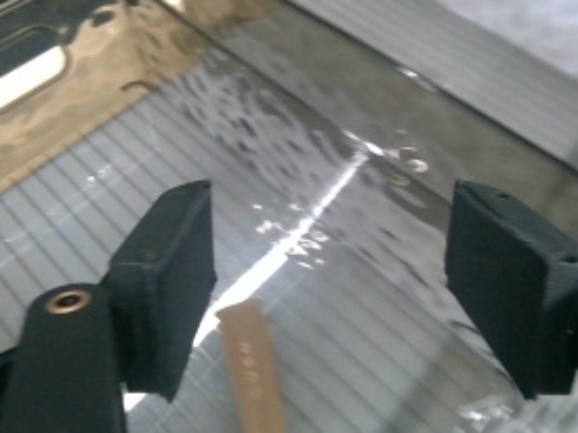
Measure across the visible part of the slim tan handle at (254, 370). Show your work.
True size ≈ 1.8 cm
Edge pixels: (233, 375), (276, 366)
Apparent size = √((276 − 233)² + (375 − 366)²) = 44 px
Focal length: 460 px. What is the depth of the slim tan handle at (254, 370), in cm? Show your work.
Distance = focal length × true size / apparent size = 460 × 1.8 / 44 = 18.8 cm
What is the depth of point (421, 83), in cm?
17.4
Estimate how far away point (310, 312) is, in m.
0.20
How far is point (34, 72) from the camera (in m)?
0.22
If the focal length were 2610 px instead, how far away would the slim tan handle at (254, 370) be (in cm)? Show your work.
Distance = focal length × true size / apparent size = 2610 × 1.8 / 44 = 106.8 cm
